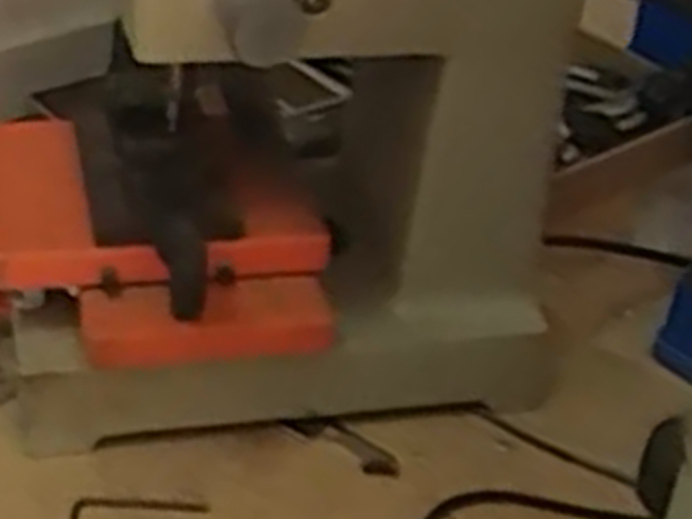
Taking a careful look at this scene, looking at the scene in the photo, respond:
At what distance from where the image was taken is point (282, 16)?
18.99 inches

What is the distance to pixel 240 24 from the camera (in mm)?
483

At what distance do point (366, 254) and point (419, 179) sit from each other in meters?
0.054

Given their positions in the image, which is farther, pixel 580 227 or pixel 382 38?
pixel 580 227

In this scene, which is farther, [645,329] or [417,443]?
[645,329]

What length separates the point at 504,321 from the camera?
2.022 feet

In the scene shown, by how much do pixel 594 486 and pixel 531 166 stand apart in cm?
13.4

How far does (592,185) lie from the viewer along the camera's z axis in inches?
30.34

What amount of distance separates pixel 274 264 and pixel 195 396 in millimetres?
65

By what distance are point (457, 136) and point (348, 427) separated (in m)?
0.133

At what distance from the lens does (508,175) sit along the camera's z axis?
0.586 m

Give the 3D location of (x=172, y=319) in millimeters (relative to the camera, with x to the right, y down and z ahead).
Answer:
(-69, 24, 549)

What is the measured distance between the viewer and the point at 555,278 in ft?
2.335

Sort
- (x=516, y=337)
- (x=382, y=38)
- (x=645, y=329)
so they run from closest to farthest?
(x=382, y=38) < (x=516, y=337) < (x=645, y=329)

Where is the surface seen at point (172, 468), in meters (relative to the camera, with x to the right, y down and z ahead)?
(-0.072, 0.087, 0.576)

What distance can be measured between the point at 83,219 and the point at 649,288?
30.1 centimetres

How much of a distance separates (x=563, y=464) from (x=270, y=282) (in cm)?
14.7

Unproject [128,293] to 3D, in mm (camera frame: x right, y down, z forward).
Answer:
(-88, 14, 558)

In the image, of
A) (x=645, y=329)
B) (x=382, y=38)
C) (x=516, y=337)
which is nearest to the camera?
(x=382, y=38)

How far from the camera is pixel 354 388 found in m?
0.600

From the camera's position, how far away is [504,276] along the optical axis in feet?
2.009

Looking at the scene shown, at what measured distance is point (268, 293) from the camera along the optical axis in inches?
22.42
